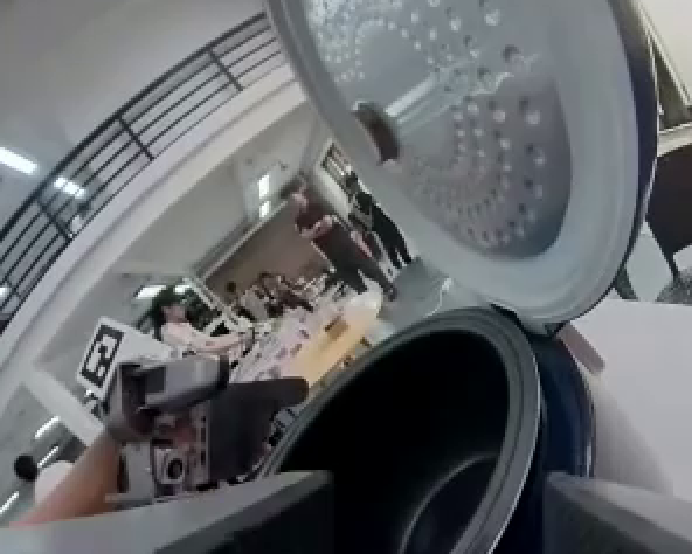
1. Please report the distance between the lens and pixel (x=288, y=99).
~471.5 centimetres
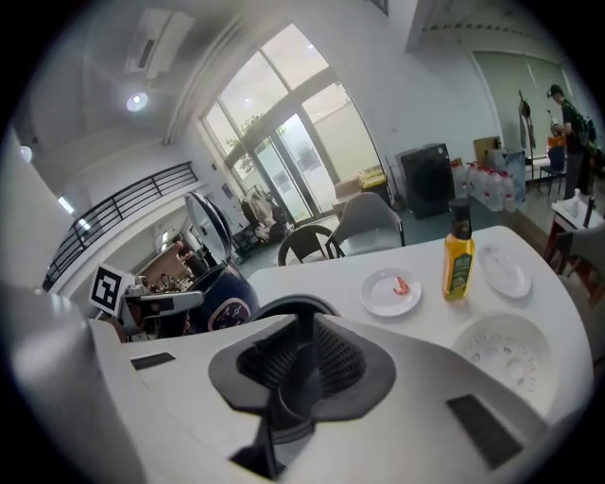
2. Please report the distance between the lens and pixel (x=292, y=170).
~345.1 centimetres
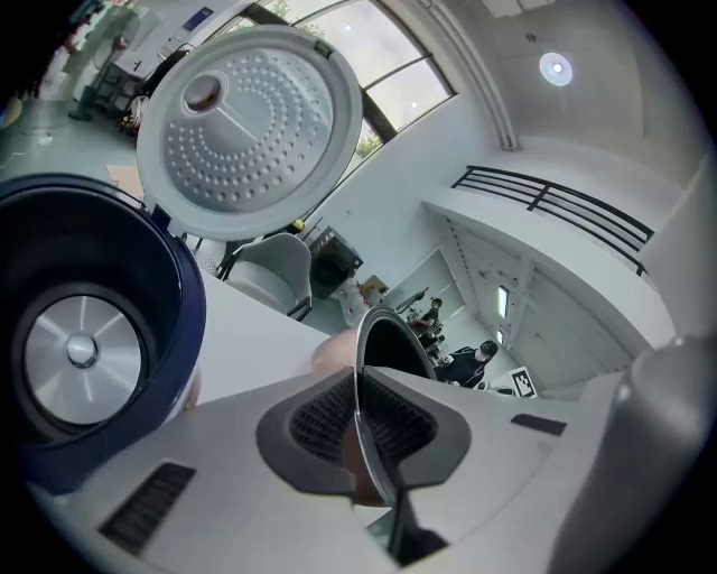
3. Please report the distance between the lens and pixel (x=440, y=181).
~310.1 centimetres
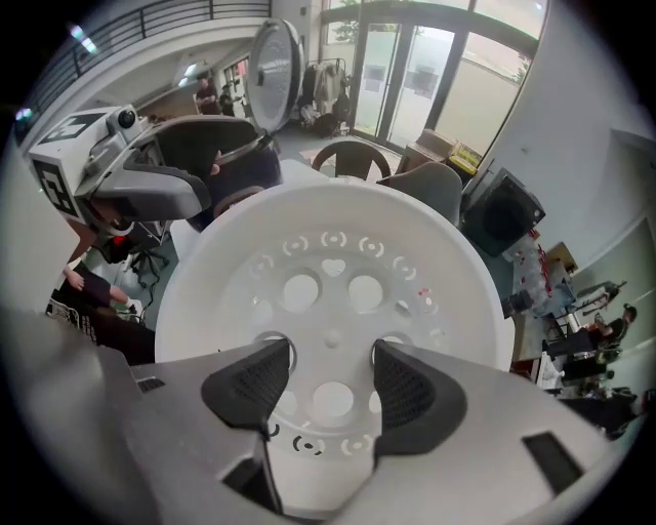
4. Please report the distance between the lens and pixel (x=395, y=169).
~231.1 centimetres
